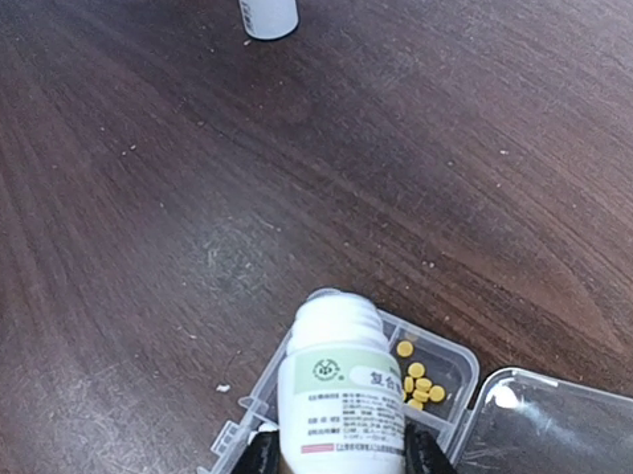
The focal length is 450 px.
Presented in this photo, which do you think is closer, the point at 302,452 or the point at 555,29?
the point at 302,452

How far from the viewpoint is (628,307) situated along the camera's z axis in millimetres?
157

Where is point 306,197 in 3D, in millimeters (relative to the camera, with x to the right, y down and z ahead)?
(-4, -17, 195)

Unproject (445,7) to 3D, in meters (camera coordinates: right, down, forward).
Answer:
(0.083, -0.149, 0.257)

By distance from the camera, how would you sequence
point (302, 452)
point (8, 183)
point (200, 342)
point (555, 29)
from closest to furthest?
point (302, 452)
point (200, 342)
point (8, 183)
point (555, 29)

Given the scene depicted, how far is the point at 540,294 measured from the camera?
0.165 meters

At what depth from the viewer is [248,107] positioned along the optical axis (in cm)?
22.4

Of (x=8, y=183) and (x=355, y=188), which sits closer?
(x=355, y=188)

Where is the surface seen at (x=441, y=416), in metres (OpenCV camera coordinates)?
(0.043, 0.063, 0.145)

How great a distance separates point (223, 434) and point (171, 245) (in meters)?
0.086

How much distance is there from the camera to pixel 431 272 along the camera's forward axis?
0.174 meters

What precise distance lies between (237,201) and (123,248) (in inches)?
2.22

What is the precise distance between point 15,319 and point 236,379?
0.113 metres

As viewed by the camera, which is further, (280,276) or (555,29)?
(555,29)

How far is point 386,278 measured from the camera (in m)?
0.174

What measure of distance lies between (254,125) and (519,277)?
143mm

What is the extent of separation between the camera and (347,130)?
0.694 ft

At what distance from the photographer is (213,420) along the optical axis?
0.153 meters

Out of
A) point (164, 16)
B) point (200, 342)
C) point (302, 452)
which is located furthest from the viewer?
point (164, 16)

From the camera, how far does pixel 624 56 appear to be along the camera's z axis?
0.754 feet

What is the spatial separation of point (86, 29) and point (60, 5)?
71 millimetres

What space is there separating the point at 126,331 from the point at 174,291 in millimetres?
26

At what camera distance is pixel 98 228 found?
196 millimetres
